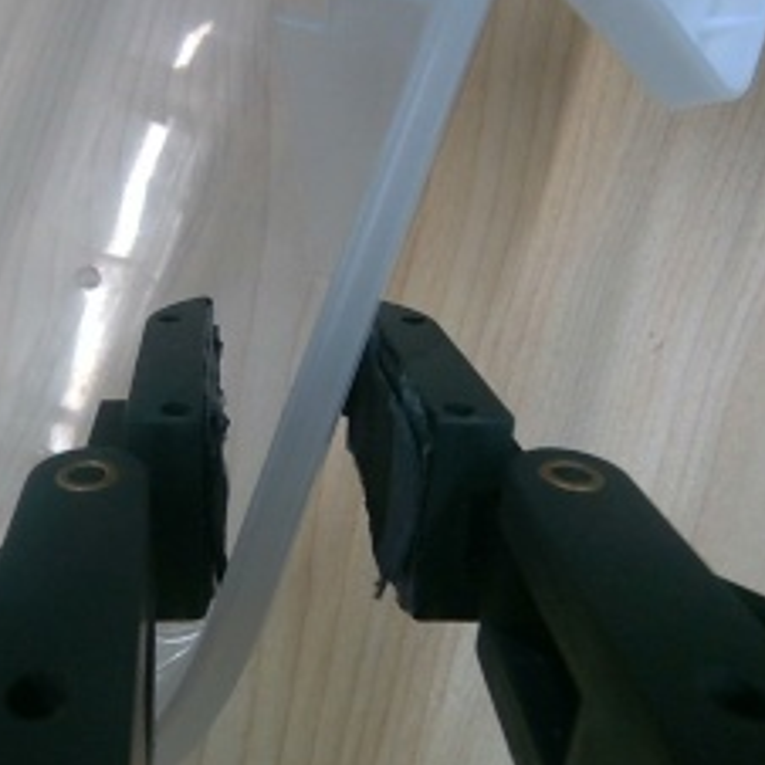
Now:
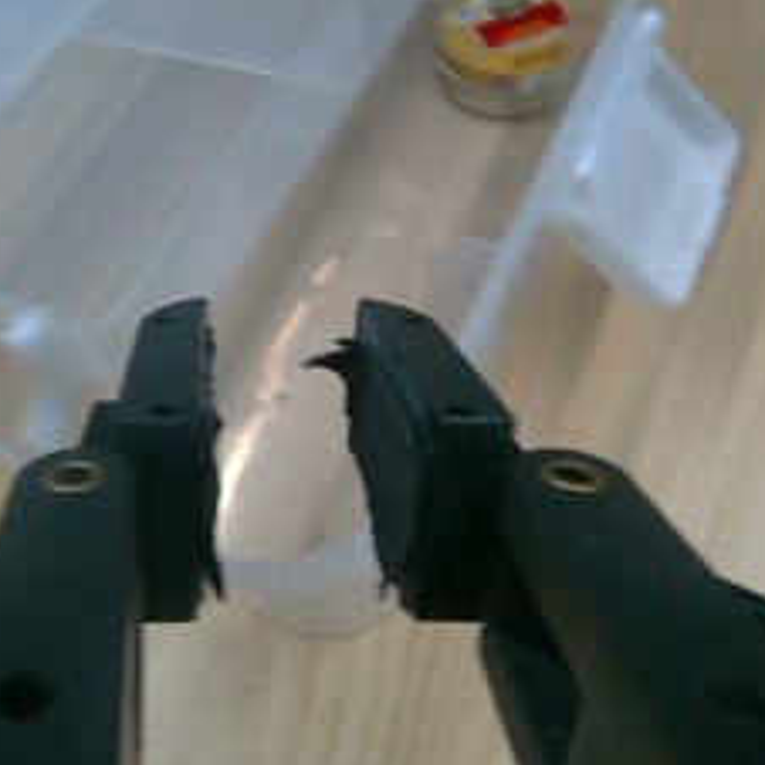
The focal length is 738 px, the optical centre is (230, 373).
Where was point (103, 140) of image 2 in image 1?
out of view
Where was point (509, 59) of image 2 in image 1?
out of view
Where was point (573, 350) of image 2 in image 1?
[523, 168]
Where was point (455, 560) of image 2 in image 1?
on the gripper
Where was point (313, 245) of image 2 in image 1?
[123, 15]
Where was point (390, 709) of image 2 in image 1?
[274, 732]
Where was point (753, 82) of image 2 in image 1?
out of view
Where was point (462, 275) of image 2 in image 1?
[354, 54]
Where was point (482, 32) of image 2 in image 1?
out of view
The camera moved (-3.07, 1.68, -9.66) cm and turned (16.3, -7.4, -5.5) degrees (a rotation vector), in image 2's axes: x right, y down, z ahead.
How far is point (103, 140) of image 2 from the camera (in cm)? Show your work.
Match in image 1: out of view, so can't triangulate
Depth ≈ 38.2 cm
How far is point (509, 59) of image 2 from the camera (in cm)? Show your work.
Match in image 1: out of view, so can't triangulate
Depth ≈ 30.9 cm
